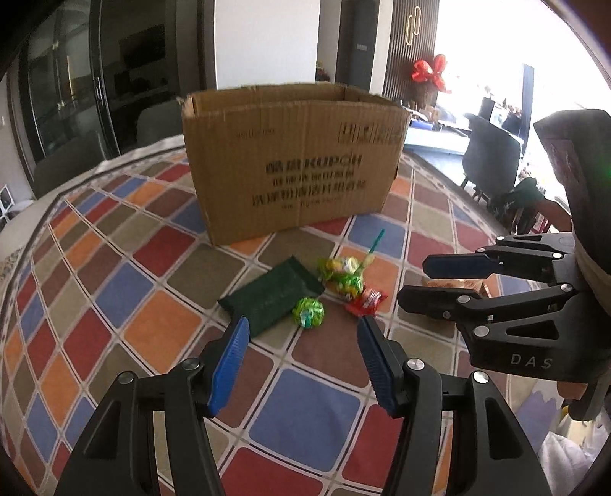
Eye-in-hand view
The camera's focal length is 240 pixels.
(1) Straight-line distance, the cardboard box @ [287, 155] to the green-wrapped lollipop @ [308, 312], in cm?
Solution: About 13.8 cm apart.
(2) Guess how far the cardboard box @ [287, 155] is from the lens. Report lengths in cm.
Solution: Approximately 19.7 cm.
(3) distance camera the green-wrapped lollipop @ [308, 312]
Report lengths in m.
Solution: About 0.183 m from the camera.
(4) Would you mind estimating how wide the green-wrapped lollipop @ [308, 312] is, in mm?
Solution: I'd put it at 25 mm.
